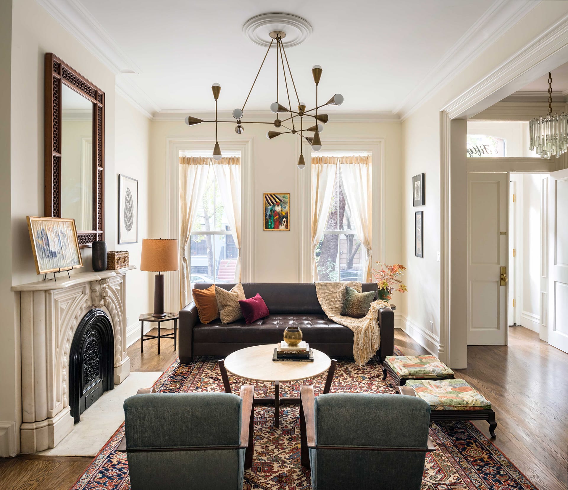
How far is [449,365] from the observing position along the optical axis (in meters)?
4.00

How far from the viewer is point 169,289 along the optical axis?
556cm

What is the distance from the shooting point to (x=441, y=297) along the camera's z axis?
414 cm

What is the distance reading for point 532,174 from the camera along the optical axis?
5.20 m

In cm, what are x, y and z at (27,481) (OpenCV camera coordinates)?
(-144, 132, 216)

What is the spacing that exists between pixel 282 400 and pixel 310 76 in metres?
3.23

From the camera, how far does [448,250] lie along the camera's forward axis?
13.2 feet

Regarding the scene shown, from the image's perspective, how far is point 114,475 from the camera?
87.5 inches

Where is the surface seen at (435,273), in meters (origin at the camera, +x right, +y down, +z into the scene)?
(1.70, 0.32, 4.34)

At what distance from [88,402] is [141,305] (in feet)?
7.16

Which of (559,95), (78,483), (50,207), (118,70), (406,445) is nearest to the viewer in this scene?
(406,445)

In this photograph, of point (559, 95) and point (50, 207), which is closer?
point (50, 207)

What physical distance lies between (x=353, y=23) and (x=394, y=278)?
3141mm

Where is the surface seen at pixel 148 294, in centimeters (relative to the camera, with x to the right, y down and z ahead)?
(-191, 70, 544)

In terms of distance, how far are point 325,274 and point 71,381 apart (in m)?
3.80

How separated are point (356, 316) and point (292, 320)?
2.47ft

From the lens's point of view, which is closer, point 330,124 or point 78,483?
point 78,483

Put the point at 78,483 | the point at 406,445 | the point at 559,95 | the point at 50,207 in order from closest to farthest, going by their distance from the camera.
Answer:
the point at 406,445, the point at 78,483, the point at 50,207, the point at 559,95

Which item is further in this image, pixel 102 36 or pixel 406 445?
pixel 102 36

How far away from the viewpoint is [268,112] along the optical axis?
17.9 ft

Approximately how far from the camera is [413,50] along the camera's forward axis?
3.57 meters

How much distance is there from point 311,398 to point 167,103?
4.35 meters

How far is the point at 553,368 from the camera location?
3926 millimetres
